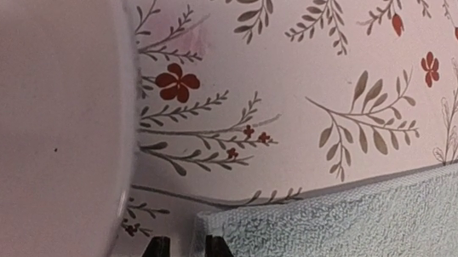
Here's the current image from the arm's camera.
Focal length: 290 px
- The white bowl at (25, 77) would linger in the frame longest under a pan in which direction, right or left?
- left
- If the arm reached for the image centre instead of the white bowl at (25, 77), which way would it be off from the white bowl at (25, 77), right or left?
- right
